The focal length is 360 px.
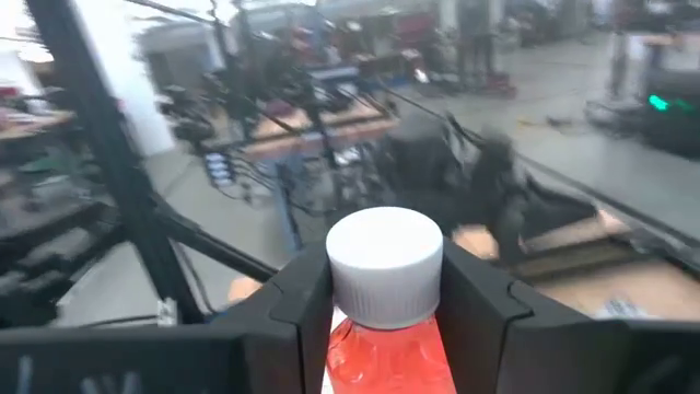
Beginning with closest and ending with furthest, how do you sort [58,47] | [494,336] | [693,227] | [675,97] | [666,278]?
[494,336]
[58,47]
[666,278]
[693,227]
[675,97]

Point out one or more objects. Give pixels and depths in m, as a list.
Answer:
- white cap [385, 266]: 0.081 m
- tiny red bottle [382, 339]: 0.088 m

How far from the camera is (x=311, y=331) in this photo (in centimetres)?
7.3

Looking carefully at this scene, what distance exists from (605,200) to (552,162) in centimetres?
68.1

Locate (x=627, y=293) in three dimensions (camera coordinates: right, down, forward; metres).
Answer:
(0.384, 0.134, 0.484)

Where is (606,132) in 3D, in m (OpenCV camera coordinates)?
(2.432, -0.598, 3.317)

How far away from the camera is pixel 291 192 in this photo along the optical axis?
7.409 feet

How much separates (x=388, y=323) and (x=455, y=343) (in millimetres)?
16

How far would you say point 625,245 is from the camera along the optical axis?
55.4 cm

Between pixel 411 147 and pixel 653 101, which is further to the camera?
pixel 653 101

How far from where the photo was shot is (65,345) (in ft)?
0.114

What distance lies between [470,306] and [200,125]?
2446 millimetres

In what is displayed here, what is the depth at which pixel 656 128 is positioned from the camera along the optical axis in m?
2.845

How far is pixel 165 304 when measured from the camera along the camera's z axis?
509mm

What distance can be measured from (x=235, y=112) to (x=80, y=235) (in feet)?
5.980

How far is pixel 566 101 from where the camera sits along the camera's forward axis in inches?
135.56

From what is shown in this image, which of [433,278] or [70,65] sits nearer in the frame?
[433,278]

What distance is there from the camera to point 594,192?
2381 millimetres
